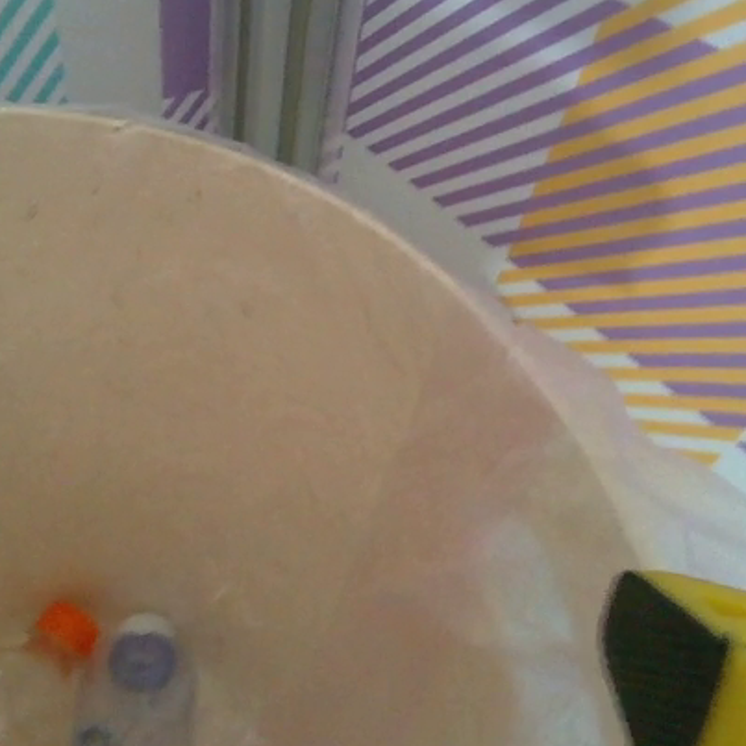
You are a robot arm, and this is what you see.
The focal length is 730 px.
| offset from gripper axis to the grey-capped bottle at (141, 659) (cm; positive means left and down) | 7, 24 |
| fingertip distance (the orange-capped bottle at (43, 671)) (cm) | 31 |
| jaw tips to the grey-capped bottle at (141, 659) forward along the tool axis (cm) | 19 |
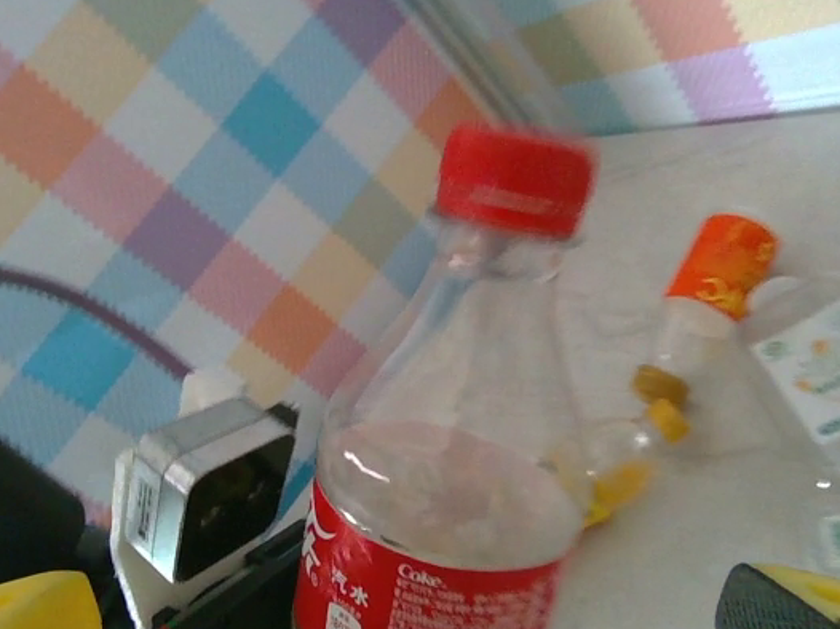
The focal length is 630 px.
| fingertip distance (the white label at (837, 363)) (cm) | 36 |
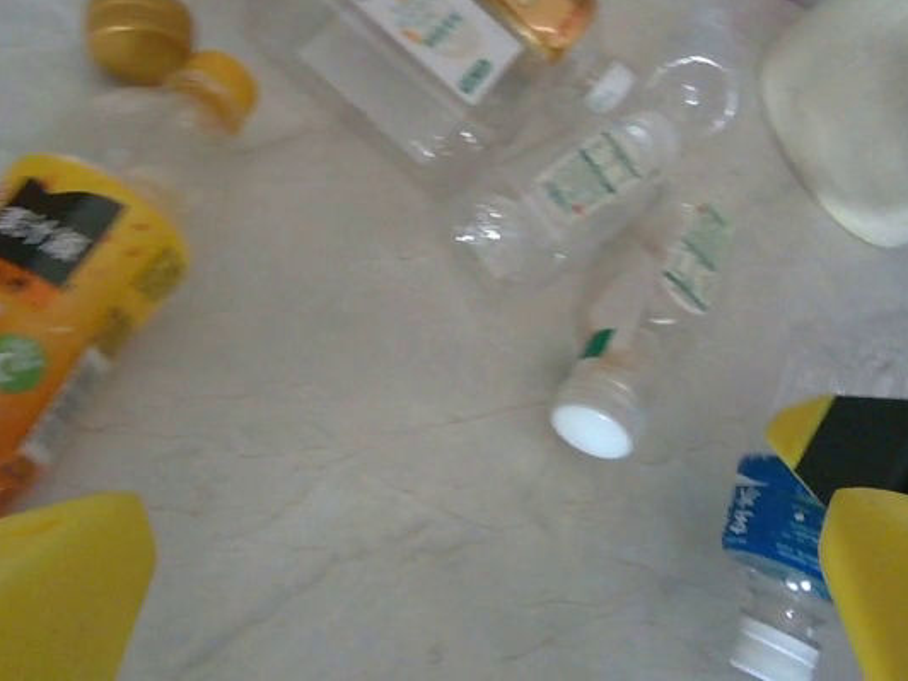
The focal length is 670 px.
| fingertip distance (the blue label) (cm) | 24 |
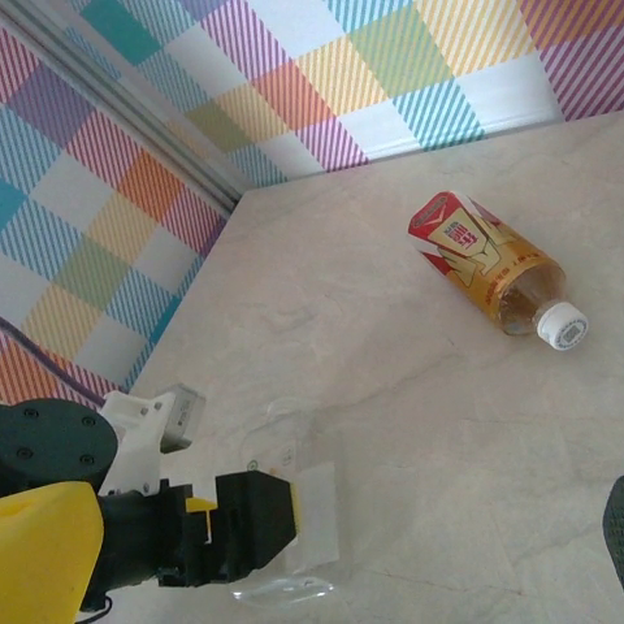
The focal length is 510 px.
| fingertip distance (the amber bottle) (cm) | 32 |
